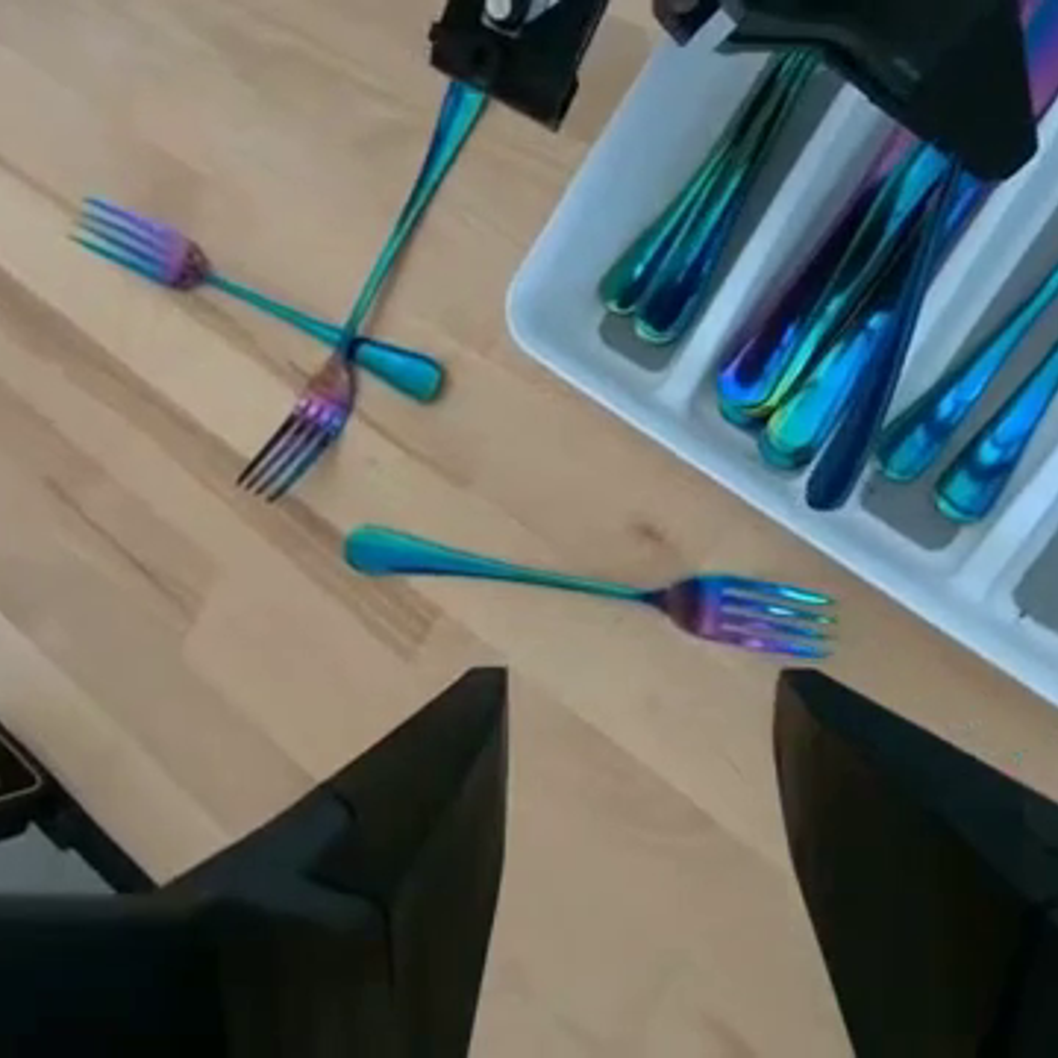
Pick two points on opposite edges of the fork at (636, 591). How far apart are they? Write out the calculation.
Physical size ~ 19.8 cm
Opposite edges: (349, 535), (828, 629)
Size in pixels = sqrt((828 - 349)**2 + (629 - 535)**2) = 488 px
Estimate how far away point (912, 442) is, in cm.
32.6
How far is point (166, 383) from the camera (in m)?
0.444
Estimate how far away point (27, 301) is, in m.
0.476
